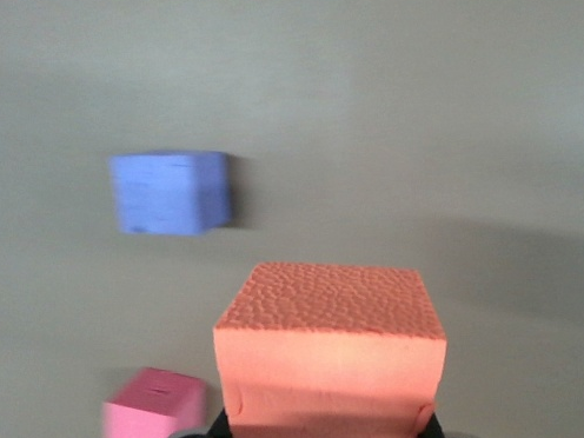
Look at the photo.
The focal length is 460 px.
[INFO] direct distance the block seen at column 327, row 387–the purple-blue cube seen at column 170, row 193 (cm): 26.3
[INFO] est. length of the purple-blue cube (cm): 8.9
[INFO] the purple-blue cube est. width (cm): 6.0
